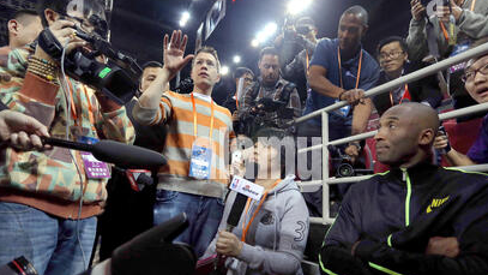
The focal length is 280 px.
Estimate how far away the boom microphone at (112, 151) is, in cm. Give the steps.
Opposite edges: (44, 138), (164, 165)
Physical size across the view: about 23.2 cm
Size in the image = sqrt((164 - 44)^2 + (165 - 138)^2) = 123 px
Distance from the camera = focal length * physical size / size in the image = 280 * 23.2 / 123 = 52.8 cm
